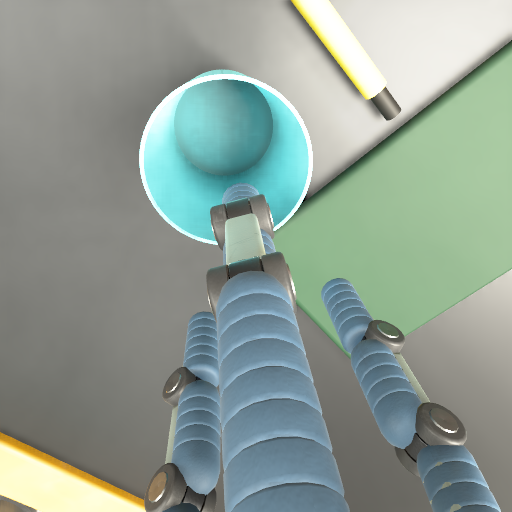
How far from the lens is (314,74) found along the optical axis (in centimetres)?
22.7

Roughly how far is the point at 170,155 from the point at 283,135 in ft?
0.19

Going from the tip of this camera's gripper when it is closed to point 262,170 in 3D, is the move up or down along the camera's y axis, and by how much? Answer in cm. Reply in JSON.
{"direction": "up", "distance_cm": 6.2}

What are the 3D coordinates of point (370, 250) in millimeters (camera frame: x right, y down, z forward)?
(76, -4, 272)

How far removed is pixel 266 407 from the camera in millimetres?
57

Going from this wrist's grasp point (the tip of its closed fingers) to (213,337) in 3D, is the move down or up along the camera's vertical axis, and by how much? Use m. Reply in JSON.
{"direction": "down", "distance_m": 0.021}

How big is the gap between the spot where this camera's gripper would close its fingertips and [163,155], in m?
0.08

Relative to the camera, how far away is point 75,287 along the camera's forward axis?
27.7cm

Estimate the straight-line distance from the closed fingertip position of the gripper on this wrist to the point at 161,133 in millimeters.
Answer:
85

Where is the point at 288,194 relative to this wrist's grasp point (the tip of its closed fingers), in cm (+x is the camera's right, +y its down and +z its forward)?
(1.0, -4.2, 0.2)

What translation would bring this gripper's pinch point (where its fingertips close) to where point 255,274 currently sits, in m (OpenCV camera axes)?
(-0.004, -0.011, -0.092)

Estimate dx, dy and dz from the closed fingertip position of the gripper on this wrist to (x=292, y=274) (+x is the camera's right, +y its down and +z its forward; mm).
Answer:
(21, -2, 100)

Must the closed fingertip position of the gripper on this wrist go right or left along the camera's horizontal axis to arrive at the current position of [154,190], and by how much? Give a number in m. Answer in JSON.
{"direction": "left", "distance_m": 0.044}

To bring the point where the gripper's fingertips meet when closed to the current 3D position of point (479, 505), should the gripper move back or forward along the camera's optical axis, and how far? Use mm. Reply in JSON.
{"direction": "back", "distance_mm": 76}

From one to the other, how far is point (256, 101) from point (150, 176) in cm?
9.0

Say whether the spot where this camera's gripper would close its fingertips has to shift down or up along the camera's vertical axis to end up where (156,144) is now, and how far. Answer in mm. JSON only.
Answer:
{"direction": "up", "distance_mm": 63}

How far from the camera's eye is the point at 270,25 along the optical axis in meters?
0.21

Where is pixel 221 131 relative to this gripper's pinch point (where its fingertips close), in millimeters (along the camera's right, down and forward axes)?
(-23, -84, 53)

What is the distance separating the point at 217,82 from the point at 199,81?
0.08 meters

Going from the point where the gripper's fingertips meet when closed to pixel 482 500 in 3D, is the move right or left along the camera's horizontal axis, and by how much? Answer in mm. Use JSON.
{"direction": "right", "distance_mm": 52}
